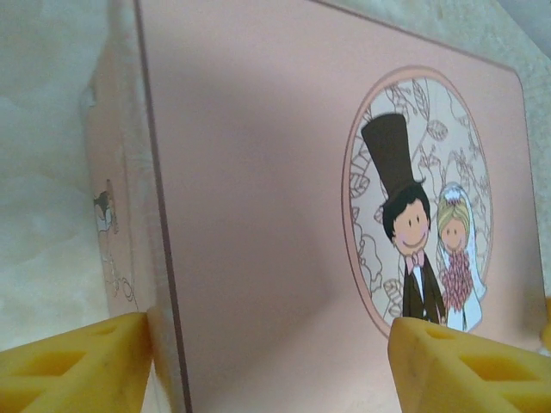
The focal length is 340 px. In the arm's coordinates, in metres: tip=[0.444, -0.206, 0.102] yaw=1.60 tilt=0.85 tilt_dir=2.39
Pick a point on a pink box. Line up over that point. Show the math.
Pink box: at (312, 176)
Going straight down, the gripper lands at: (269, 331)
Error right in the picture ≈ 0.015 m
Error up in the picture ≈ 0.046 m
Picture right, in the arm's axes = (cos(yaw), sin(yaw)) = (cos(1.60), sin(1.60)) = (-0.029, 1.000)
Picture up, in the arm's axes = (-sin(yaw), cos(yaw)) = (-1.000, -0.029)
Move = error right × picture right + error up × picture up = 0.015 × (-0.029, 1.000) + 0.046 × (-1.000, -0.029) = (-0.046, 0.014) m
Target = tip + move = (0.444, -0.206) + (-0.046, 0.014) = (0.398, -0.192) m
Distance to move = √((-0.046)² + 0.014²) = 0.048 m
Already lined up (within 0.02 m)? 0.048 ≥ 0.02, so no
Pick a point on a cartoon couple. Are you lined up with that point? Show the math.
Cartoon couple: at (454, 309)
Going straight down, the gripper lands at: (269, 331)
Error right in the picture ≈ 0.100 m
Error up in the picture ≈ -0.004 m
Picture right, in the arm's axes = (cos(yaw), sin(yaw)) = (cos(1.60), sin(1.60)) = (-0.029, 1.000)
Picture up, in the arm's axes = (-sin(yaw), cos(yaw)) = (-1.000, -0.029)
Move = error right × picture right + error up × picture up = 0.100 × (-0.029, 1.000) + (-0.004) × (-1.000, -0.029) = (0.001, 0.100) m
Target = tip + move = (0.444, -0.206) + (0.001, 0.100) = (0.445, -0.106) m
Distance to move = √(0.001² + 0.100²) = 0.100 m
Lined up (within 0.02 m)? 0.100 ≥ 0.02, so no
